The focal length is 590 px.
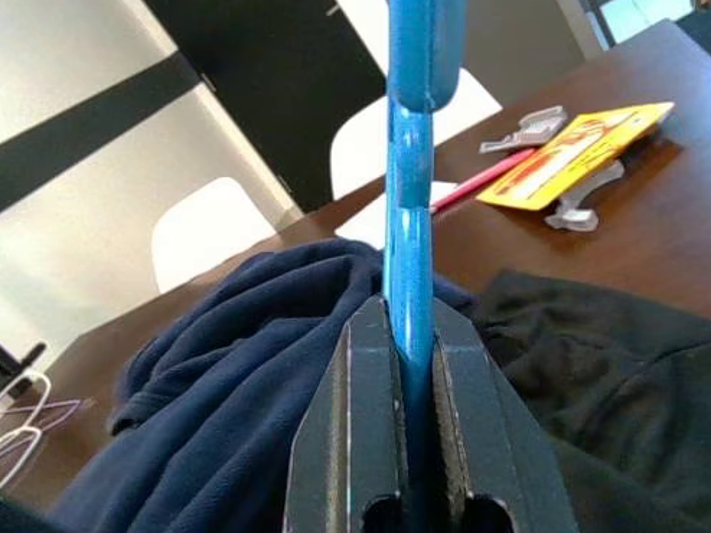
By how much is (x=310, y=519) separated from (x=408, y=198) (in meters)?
0.05

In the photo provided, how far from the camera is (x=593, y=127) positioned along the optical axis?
462mm

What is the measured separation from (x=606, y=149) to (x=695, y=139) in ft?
0.18

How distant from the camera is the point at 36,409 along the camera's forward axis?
33.65 inches

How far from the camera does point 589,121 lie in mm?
482

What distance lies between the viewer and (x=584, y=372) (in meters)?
0.26

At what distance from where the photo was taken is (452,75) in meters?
0.09

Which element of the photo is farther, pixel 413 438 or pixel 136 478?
pixel 136 478

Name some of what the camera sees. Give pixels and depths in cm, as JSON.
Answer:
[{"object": "black garment", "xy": [642, 406], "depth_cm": 23.0}]

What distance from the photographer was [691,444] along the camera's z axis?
0.21 m

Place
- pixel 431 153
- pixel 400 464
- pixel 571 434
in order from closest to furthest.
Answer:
pixel 400 464 < pixel 431 153 < pixel 571 434

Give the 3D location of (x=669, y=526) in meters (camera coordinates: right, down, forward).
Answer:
(0.089, 0.073, 0.169)

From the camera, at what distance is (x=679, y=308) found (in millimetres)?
263

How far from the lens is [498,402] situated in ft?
0.25

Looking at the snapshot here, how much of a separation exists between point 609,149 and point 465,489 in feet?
1.25

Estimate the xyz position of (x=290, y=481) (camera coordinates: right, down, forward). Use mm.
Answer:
(-8, 25, 70)

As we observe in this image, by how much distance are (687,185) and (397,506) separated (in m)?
0.34

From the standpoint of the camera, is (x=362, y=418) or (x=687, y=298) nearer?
(x=362, y=418)
